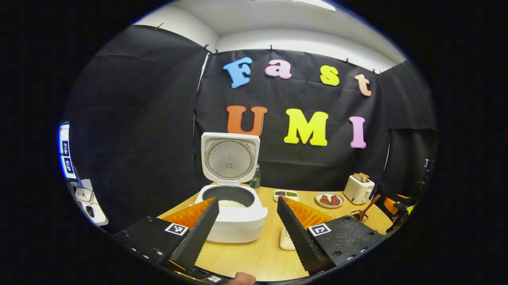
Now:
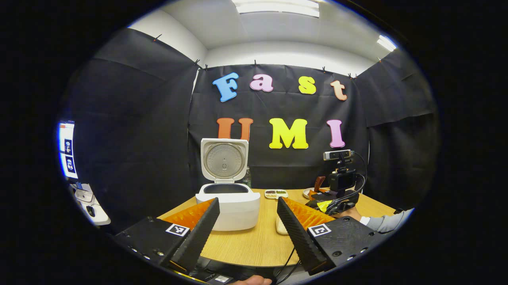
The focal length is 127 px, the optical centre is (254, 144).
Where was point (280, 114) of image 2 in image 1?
[298, 104]
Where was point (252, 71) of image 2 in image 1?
[267, 56]
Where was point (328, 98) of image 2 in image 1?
[351, 92]
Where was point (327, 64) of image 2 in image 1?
[350, 56]
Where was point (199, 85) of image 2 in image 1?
[208, 70]
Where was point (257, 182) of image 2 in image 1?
[268, 179]
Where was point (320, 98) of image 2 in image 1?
[344, 91]
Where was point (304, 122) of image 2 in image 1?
[325, 115]
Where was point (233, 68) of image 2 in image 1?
[247, 53]
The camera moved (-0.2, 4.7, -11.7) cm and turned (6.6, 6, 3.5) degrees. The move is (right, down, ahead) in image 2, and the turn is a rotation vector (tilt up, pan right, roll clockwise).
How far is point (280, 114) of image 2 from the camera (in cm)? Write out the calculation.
Match in image 1: (298, 104)
Lens distortion: too large to triangulate
Depth by eye ≈ 105.7 cm
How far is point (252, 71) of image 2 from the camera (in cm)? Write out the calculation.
Match in image 1: (267, 56)
Lens distortion: too large to triangulate
Depth by eye ≈ 107.7 cm
